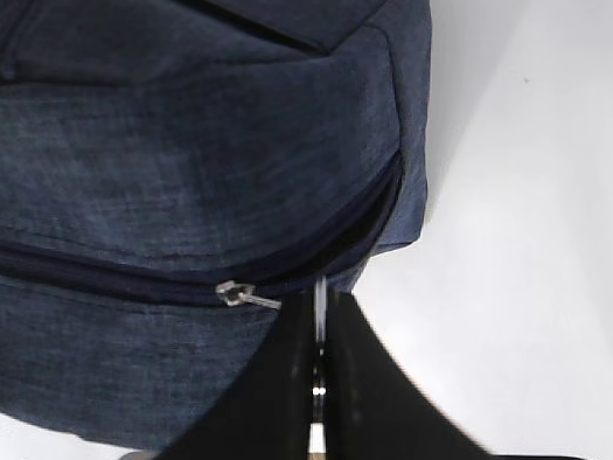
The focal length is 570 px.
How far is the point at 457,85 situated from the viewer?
0.928 ft

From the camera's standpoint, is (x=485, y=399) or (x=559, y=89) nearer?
(x=559, y=89)

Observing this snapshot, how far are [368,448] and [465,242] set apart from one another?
0.257 meters

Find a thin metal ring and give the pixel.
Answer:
[318, 307]

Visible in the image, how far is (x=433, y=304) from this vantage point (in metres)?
0.333

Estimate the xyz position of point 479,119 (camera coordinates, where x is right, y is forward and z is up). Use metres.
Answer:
(0.087, 0.285, 0.056)

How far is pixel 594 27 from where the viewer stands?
0.823ft

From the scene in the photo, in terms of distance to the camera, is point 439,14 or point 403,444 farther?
point 439,14

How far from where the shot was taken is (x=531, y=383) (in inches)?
12.90

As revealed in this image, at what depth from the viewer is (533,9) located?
0.257 m

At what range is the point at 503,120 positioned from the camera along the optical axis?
0.280 metres

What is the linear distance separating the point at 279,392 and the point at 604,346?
0.277 meters

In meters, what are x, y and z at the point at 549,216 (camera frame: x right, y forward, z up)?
(0.123, 0.289, 0.007)

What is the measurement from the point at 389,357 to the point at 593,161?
0.225 meters

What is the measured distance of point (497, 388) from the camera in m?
0.337

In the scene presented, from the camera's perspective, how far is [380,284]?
34.2cm

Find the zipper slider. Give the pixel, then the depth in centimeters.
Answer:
[232, 292], 15.2 centimeters

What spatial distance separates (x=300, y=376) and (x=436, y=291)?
25.5cm

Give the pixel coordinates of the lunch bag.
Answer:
(158, 185)

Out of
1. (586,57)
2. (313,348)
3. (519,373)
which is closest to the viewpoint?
(313,348)
